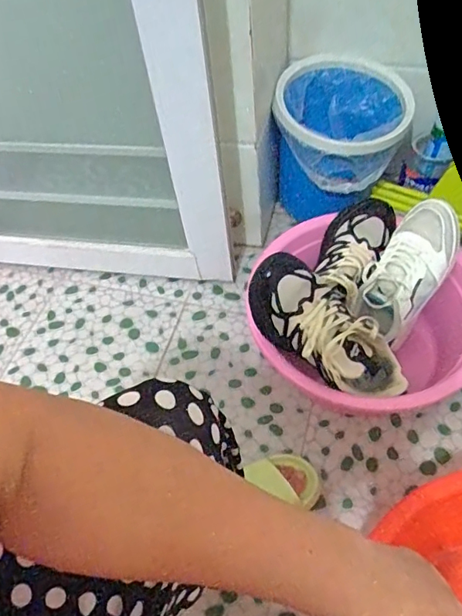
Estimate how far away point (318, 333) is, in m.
0.67
